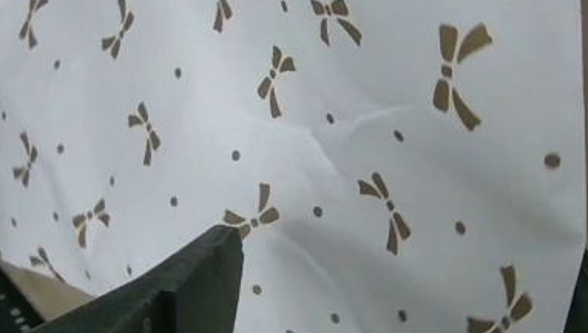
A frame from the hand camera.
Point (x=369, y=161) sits 144 millimeters from the camera.
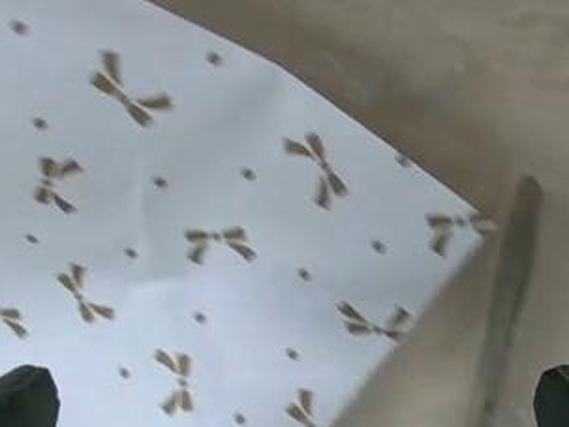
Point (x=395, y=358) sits 238 millimeters from the camera.
